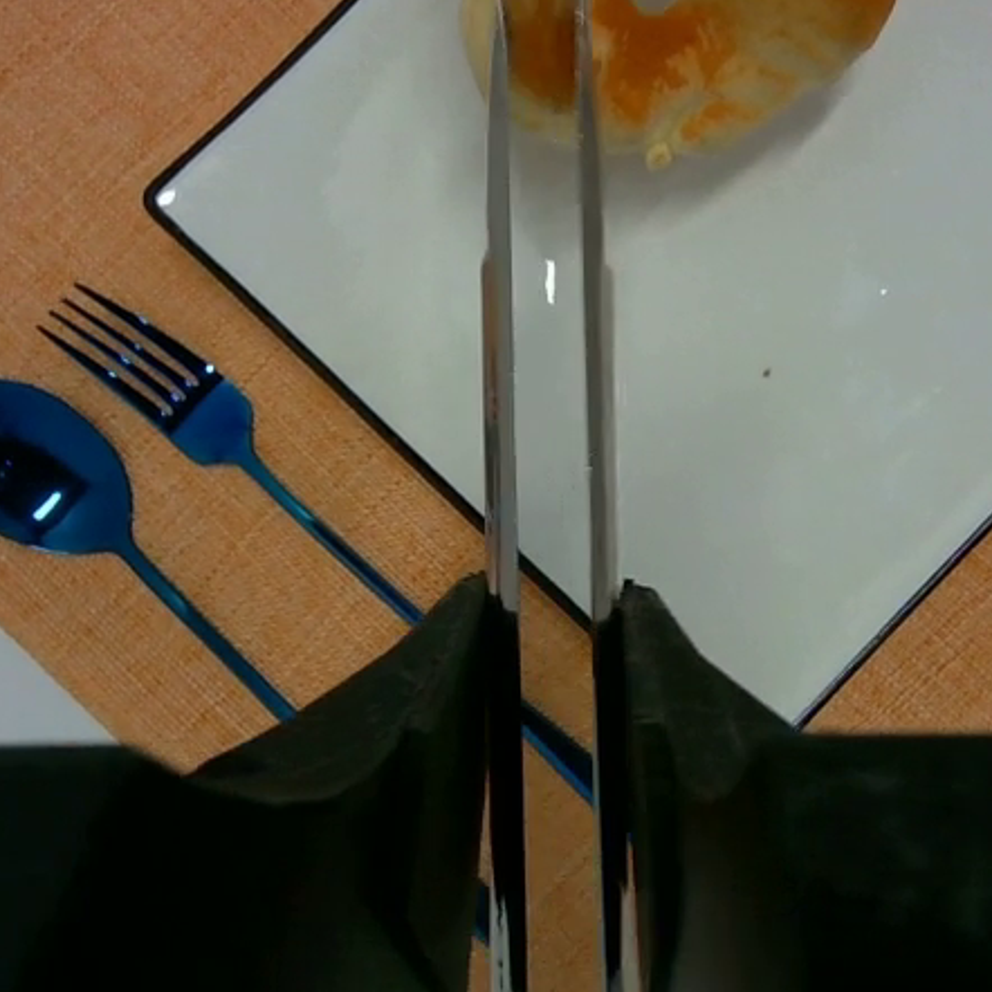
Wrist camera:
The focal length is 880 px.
1. If the bun at <705, 43> were moved to the other side of the spoon at <21, 481>, which way would it travel in the picture, right or left?
left
2. If someone blew on the placemat at <54, 153> from the side facing the middle of the photo, which way would it drift in the image, left or right?
left
3. Which way, right or left in the image, would the spoon at <21, 481> be shoved if the bun at <705, 43> were pushed straight into it?
left
4. If the two vertical halves of the frame changed places, would the part of the square plate at <952, 290> be found to the left of the centre line?
yes
